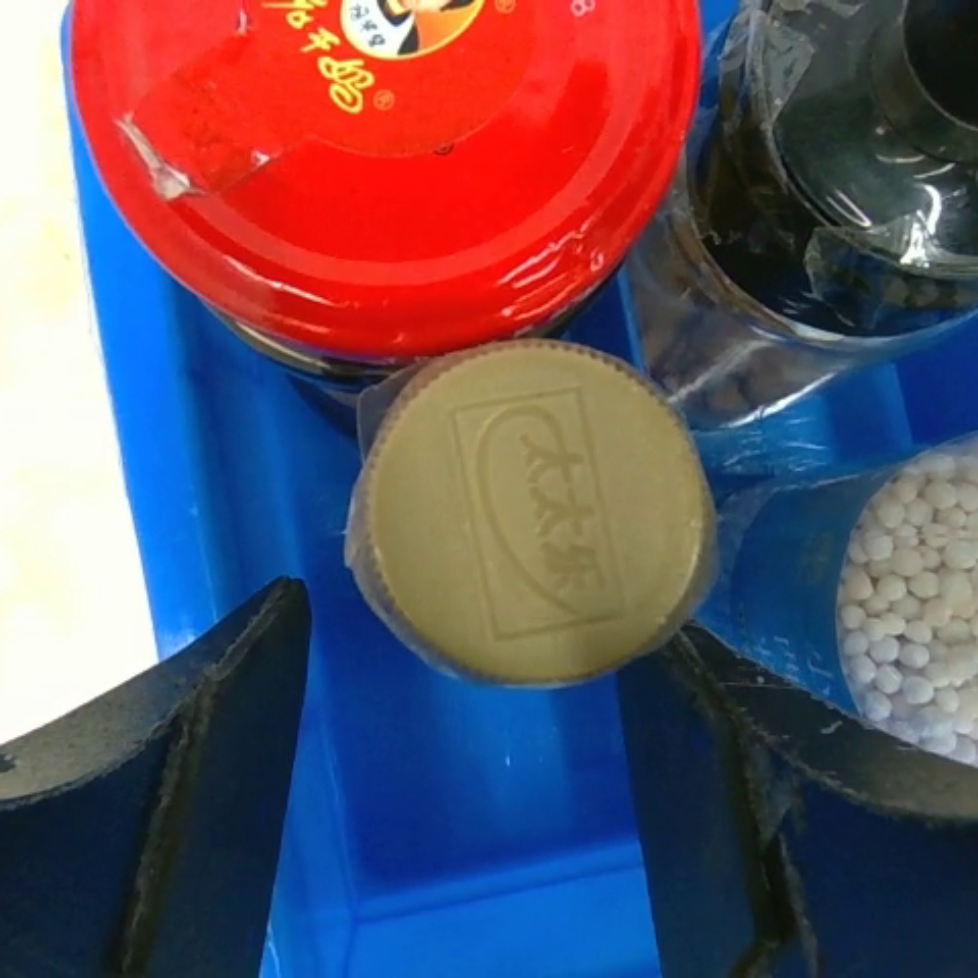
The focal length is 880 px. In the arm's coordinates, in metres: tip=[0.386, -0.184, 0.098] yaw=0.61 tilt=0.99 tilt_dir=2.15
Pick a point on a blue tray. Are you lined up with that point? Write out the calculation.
Blue tray: at (459, 875)
Spot straight below the gripper: (458, 603)
Offset right in the image ≈ 0.003 m
Offset up in the image ≈ -0.068 m
Image right, in the arm's axes = (cos(yaw), sin(yaw)) = (cos(0.61), sin(0.61)) = (0.820, 0.573)
Image up, in the arm's axes = (-sin(yaw), cos(yaw)) = (-0.573, 0.820)
Move = offset right × image right + offset up × image up = 0.003 × (0.820, 0.573) + (-0.068) × (-0.573, 0.820) = (0.041, -0.054) m
Target = tip + move = (0.386, -0.184) + (0.041, -0.054) = (0.427, -0.238) m
Length of the move = √(0.041² + (-0.054)²) = 0.068 m
Lined up (within 0.02 m)? 0.068 ≥ 0.02, so no
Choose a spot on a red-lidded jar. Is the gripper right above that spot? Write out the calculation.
Red-lidded jar: at (388, 164)
Spot straight below the gripper: (458, 603)
Offset right in the image ≈ -0.010 m
Offset up in the image ≈ 0.045 m
Image right, in the arm's axes = (cos(yaw), sin(yaw)) = (cos(0.61), sin(0.61)) = (0.820, 0.573)
Image up, in the arm's axes = (-sin(yaw), cos(yaw)) = (-0.573, 0.820)
Move = offset right × image right + offset up × image up = -0.010 × (0.820, 0.573) + 0.045 × (-0.573, 0.820) = (-0.034, 0.031) m
Target = tip + move = (0.386, -0.184) + (-0.034, 0.031) = (0.352, -0.153) m
Length of the move = √((-0.034)² + 0.031²) = 0.046 m
Lined up (within 0.02 m)? 0.046 ≥ 0.02, so no
